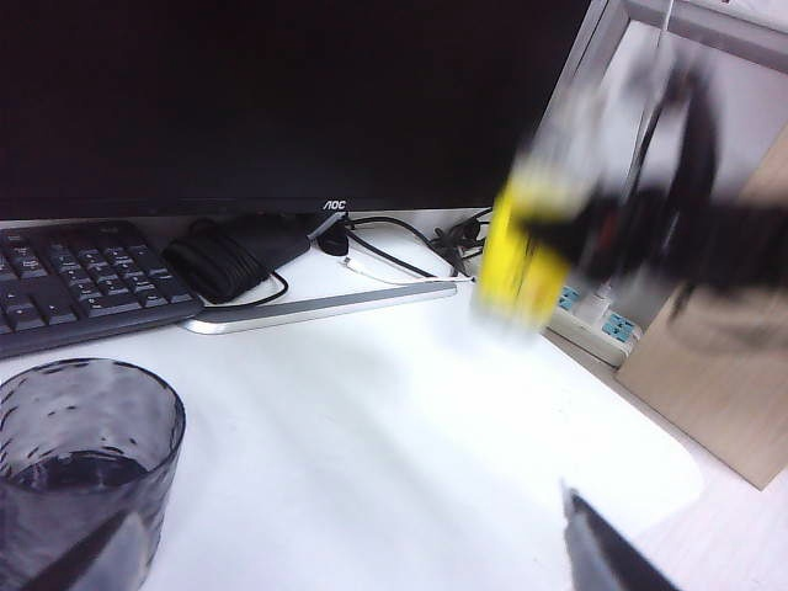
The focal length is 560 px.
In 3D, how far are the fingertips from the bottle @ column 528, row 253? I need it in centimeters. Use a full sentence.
The Euclidean distance from the gripper fingertips to the bottle @ column 528, row 253 is 28.3 cm.

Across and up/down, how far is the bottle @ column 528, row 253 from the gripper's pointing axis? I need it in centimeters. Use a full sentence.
Aligning the claw with the bottle @ column 528, row 253 in gripper coordinates takes 8.6 cm right and 6.8 cm down.

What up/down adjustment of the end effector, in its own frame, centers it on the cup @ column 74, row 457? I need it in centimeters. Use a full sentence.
The up/down offset of the cup @ column 74, row 457 from the tool axis, in the gripper's frame, is 10.2 cm down.

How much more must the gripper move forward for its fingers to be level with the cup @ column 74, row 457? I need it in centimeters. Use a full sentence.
The approach depth from the fingertips to the cup @ column 74, row 457 is about 11.6 cm.

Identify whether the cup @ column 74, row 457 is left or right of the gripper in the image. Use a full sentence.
To center on the cup @ column 74, row 457, the arm must translate left.

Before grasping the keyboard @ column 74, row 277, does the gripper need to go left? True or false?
true

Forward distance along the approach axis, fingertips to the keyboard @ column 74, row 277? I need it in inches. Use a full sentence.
Along the tool axis, the keyboard @ column 74, row 277 sits beyond the tool tip by 11.7 in.

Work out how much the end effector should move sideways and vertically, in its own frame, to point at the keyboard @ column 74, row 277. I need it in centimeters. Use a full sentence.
The in-plane displacement from the gripper axis to the keyboard @ column 74, row 277 amounts to 23.3 cm left and 10.6 cm down.

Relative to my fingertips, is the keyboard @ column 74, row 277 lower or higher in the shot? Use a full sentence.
In the shot, the keyboard @ column 74, row 277 appears higher than the fingertips.

